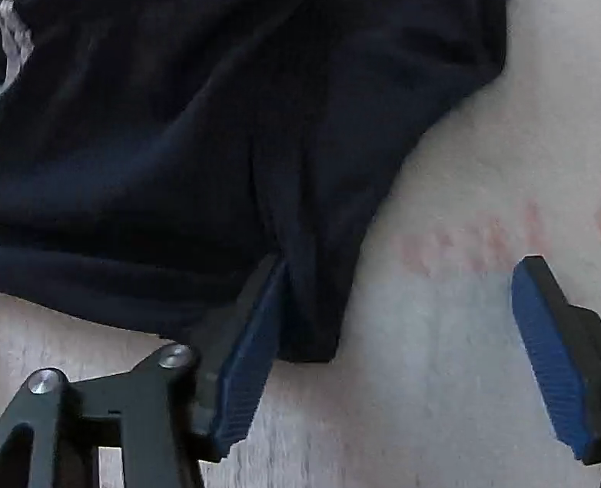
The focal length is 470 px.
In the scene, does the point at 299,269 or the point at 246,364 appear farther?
the point at 299,269

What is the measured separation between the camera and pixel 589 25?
0.453 ft

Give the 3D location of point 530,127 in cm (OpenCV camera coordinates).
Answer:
(7.5, -3.7, 13.8)

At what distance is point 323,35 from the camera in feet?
0.46

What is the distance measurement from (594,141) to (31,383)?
17.0cm

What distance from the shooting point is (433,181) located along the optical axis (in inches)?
5.62

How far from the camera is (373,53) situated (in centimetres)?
13.5

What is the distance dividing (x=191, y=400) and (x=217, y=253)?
0.07m

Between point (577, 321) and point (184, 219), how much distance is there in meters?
0.11

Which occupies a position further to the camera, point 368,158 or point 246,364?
point 368,158

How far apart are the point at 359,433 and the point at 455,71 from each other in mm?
115

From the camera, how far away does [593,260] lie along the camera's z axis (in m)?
0.13

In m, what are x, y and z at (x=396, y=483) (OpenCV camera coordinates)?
(0.025, 0.075, 0.132)

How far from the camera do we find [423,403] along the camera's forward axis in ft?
0.44

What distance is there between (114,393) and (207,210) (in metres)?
0.07

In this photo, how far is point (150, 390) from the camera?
80mm

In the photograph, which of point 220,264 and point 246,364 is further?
point 220,264

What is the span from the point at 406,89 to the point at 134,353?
125 millimetres

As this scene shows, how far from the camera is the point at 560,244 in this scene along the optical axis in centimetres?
13.1

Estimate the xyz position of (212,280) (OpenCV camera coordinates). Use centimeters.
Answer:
(-2.7, 1.2, 14.2)

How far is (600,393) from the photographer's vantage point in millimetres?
68
